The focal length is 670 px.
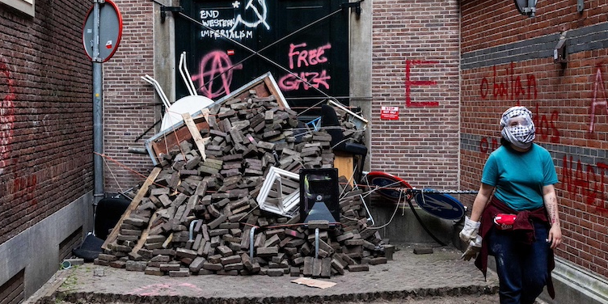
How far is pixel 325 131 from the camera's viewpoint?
1052 centimetres

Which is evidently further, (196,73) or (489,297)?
(196,73)

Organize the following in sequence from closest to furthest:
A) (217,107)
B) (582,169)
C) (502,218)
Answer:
(502,218) < (582,169) < (217,107)

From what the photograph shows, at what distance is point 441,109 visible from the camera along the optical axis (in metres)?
11.2

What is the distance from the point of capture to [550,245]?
5.60 m

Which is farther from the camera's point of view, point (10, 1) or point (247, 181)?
point (247, 181)

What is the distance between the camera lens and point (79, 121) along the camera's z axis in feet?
32.9

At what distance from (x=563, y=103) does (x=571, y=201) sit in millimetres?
1037

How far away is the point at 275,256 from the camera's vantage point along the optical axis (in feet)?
28.6

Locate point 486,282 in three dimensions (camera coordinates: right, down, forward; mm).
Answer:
(2160, 1544, 8157)

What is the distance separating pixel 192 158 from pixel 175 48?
8.84 feet

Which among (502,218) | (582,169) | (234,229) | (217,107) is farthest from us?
(217,107)

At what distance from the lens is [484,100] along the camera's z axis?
987 centimetres

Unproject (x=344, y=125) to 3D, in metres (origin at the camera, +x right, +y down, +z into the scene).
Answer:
(0.67, -0.44, 11.08)

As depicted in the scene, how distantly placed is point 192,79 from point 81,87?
2.04m

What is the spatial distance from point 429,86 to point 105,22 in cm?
541

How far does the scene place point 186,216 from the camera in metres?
9.02

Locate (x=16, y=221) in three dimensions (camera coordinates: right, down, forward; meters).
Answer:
(-3.13, 0.76, 7.26)

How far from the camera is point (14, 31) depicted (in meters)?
7.18

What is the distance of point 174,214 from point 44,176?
1.77m

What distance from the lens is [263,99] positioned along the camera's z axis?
10573 millimetres

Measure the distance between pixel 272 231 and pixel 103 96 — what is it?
178 inches

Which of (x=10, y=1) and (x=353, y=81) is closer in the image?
(x=10, y=1)
